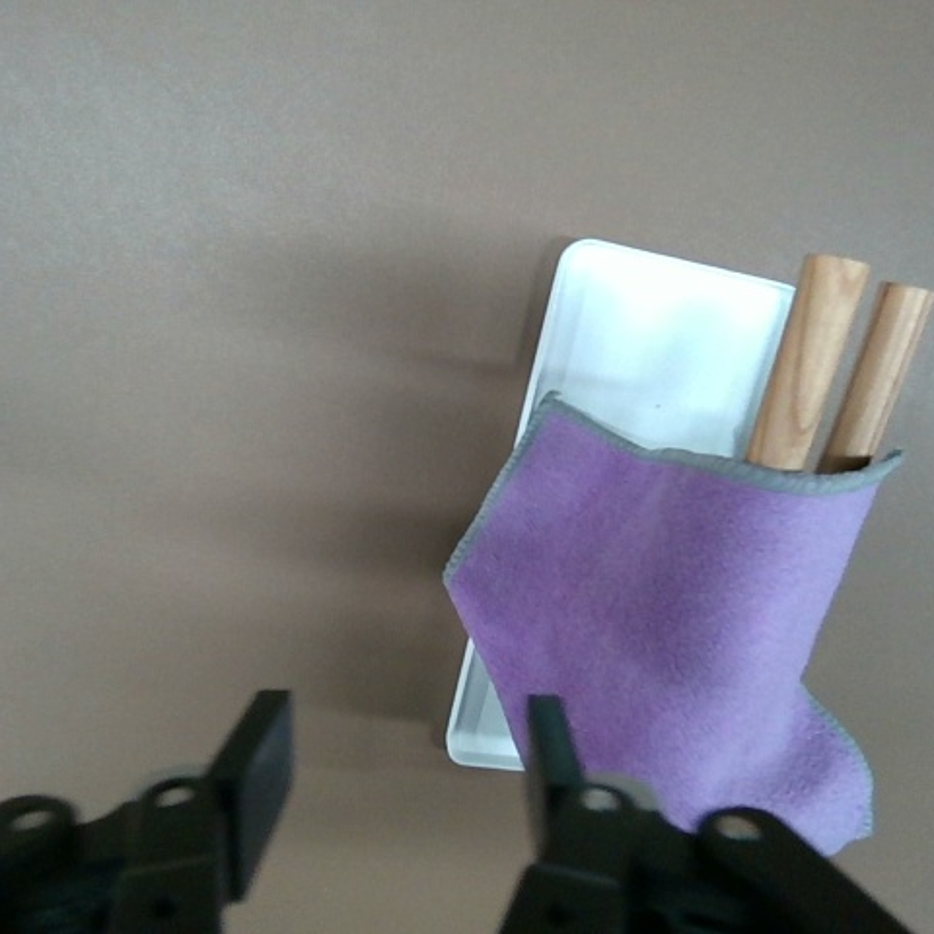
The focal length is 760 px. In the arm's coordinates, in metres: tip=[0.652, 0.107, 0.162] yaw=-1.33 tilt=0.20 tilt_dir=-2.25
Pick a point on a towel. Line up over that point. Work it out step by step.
Towel: at (641, 584)
Going straight down, the gripper lands at: (383, 525)
Offset right in the image ≈ 0.076 m
Offset up in the image ≈ 0.010 m, ignoring height (the point only appears below the landing spot because of the viewpoint)
Image right, in the arm's axes = (cos(yaw), sin(yaw)) = (cos(-1.33), sin(-1.33)) = (0.238, -0.971)
Image up, in the arm's axes = (-sin(yaw), cos(yaw)) = (0.971, 0.238)
Move = offset right × image right + offset up × image up = 0.076 × (0.238, -0.971) + 0.010 × (0.971, 0.238) = (0.028, -0.071) m
Goal = tip + move = (0.652, 0.107) + (0.028, -0.071) = (0.680, 0.036) m
Length of the move = √(0.028² + (-0.071)²) = 0.076 m
Lined up to begin with (within 0.02 m)? 0.076 ≥ 0.02, so no
